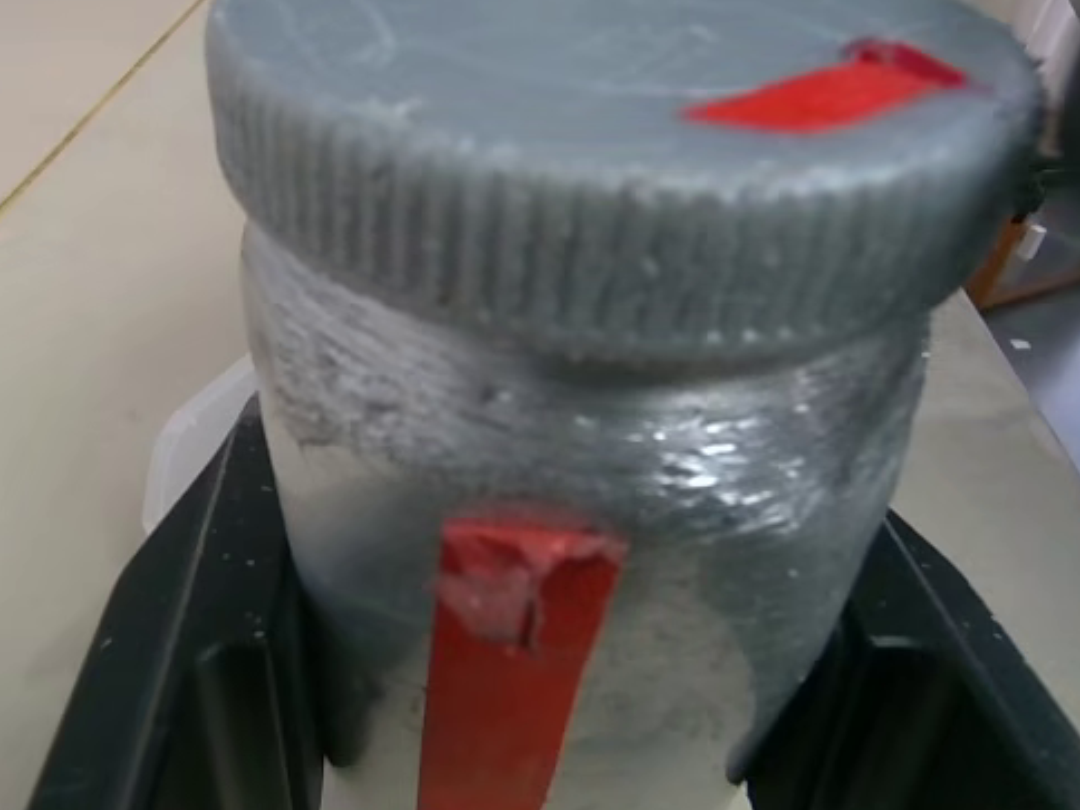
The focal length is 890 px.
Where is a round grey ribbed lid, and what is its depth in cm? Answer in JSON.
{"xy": [527, 199], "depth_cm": 4.6}
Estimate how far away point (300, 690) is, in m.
0.064
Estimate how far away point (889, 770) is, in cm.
6.3
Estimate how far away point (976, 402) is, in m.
0.277
